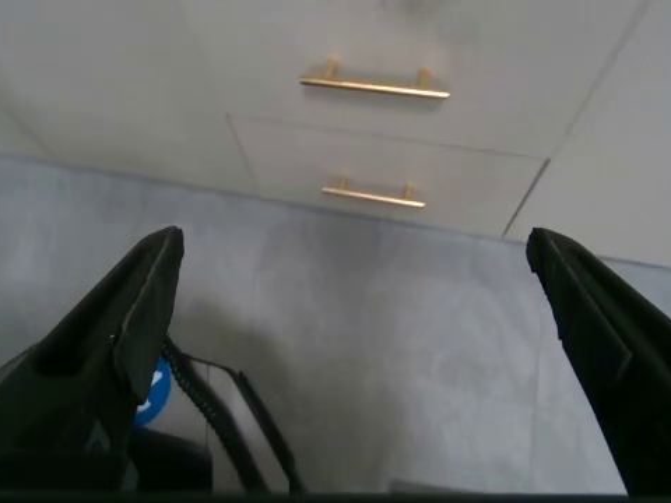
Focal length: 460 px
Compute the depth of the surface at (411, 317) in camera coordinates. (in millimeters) 758 millimeters.
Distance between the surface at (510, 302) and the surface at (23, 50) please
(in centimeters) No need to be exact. 79 centimeters.
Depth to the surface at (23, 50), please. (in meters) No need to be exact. 0.57 meters.
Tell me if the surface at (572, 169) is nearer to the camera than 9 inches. No.
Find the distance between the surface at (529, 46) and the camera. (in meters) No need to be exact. 0.41 meters.
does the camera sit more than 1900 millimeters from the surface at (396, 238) No.
